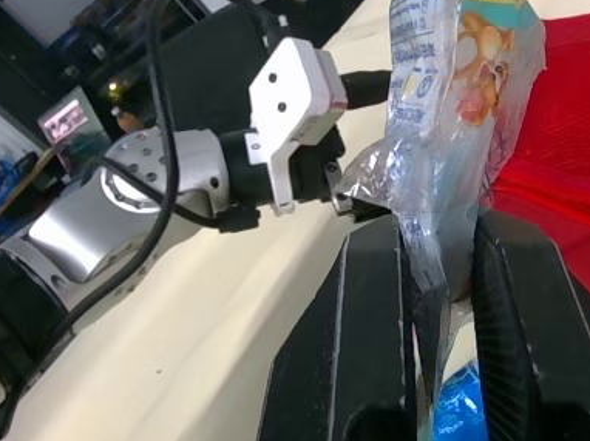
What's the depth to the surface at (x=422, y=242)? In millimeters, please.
It's 83mm away.
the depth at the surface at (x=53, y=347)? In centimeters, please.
I'd say 30.8cm.
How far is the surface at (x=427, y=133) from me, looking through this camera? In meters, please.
The camera is 0.086m from the surface at (x=427, y=133).
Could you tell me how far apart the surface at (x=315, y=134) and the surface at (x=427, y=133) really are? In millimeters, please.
~190mm
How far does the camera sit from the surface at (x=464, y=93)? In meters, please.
Around 0.086m.
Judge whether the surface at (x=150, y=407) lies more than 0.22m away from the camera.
yes
